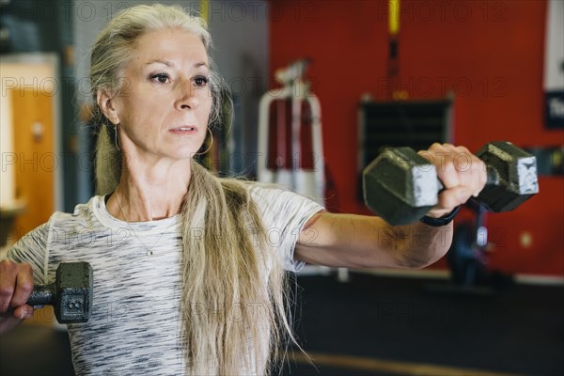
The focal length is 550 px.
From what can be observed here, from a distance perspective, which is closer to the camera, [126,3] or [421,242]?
[421,242]

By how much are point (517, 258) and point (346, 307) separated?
1750mm

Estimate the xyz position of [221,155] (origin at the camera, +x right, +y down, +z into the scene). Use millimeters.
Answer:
(-339, -181, 3100)

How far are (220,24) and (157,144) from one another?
11.0ft

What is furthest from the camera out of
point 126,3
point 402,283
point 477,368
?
point 402,283

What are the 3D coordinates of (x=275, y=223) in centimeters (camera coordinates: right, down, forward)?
(-1, 7, 109)

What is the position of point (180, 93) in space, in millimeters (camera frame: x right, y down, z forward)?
(-185, -173, 1015)

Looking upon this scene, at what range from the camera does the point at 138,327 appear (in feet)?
3.34

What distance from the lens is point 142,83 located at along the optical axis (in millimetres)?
1029

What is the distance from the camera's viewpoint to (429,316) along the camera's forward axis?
3.96 meters

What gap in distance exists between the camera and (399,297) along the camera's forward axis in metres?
4.57

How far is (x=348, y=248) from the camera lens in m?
1.05

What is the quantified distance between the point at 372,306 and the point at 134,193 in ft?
11.3

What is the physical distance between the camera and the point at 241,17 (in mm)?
4617

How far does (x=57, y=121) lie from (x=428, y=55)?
126 inches

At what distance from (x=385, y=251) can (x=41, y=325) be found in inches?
137

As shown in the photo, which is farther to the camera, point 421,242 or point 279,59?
point 279,59

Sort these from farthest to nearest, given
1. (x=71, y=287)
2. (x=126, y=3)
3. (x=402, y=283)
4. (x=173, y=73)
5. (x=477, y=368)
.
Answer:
(x=402, y=283) → (x=477, y=368) → (x=126, y=3) → (x=173, y=73) → (x=71, y=287)

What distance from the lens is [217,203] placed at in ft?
3.64

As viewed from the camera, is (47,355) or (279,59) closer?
(47,355)

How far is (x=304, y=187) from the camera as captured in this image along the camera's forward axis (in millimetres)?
4789

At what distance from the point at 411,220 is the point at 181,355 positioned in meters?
0.57

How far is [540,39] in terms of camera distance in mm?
4074
